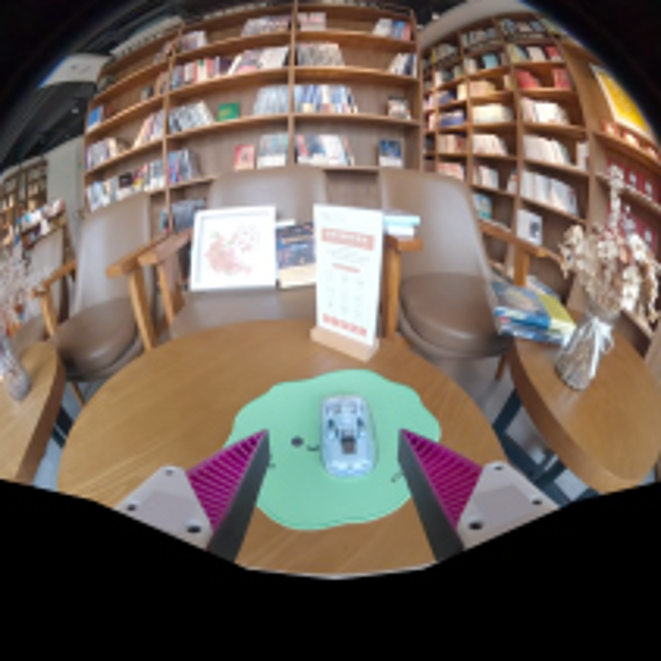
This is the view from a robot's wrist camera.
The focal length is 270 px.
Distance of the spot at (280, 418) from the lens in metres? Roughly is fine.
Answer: roughly 0.32 m
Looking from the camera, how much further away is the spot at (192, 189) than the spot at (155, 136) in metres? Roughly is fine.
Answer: roughly 0.50 m
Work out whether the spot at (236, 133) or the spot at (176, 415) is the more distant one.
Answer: the spot at (236, 133)
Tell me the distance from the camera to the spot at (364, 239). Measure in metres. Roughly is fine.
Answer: roughly 0.34 m
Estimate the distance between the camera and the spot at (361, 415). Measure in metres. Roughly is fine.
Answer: roughly 0.30 m
